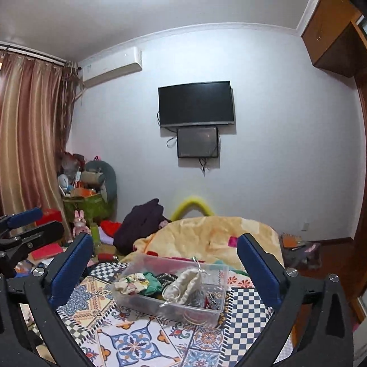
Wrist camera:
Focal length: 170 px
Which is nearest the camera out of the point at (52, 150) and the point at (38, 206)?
the point at (38, 206)
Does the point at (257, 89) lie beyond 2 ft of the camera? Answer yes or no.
yes
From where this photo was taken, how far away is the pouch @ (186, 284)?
1.1 ft
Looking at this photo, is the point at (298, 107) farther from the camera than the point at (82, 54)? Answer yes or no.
no
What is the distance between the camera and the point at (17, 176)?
3.8 ft
